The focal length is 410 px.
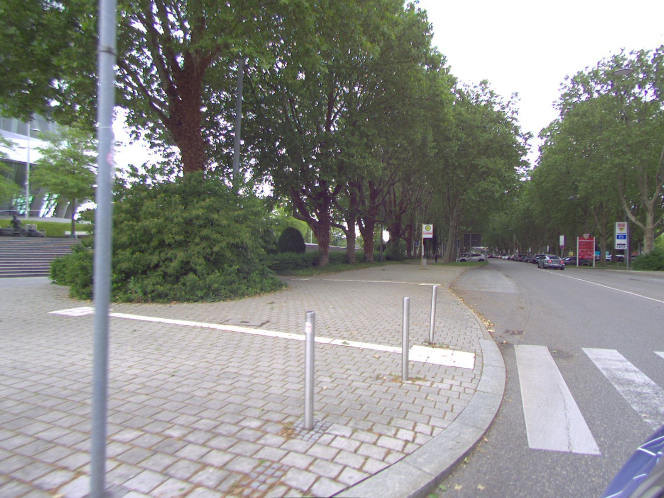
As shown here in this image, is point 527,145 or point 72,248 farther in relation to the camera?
point 527,145

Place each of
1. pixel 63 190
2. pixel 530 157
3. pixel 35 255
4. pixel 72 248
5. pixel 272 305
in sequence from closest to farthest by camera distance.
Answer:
1. pixel 272 305
2. pixel 72 248
3. pixel 35 255
4. pixel 63 190
5. pixel 530 157

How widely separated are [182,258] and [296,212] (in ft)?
53.9

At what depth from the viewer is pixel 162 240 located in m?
11.0

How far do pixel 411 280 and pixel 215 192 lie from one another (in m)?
9.99

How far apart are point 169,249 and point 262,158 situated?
1198cm

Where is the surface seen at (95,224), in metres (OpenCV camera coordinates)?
(-6.43, -0.63, 11.01)

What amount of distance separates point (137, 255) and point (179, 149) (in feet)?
18.7

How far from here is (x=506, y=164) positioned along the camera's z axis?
40602 mm

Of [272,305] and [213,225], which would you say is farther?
[213,225]

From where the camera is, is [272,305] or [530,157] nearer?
[272,305]

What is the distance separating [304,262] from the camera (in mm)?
25507

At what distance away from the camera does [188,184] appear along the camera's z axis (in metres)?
12.2

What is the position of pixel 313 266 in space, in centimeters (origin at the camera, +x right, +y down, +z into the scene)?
(-118, 110, 2679)

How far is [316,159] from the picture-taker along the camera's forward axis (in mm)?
21257

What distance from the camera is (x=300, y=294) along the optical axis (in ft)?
38.9

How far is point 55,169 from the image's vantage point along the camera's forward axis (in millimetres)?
35627

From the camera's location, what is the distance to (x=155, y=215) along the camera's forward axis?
11378mm

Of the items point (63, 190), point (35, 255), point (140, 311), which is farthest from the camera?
point (63, 190)

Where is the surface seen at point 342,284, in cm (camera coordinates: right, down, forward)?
(40, 129, 1543)

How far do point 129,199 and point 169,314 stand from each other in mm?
4327

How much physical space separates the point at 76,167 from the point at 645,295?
39.5 meters

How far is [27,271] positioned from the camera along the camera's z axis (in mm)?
19536
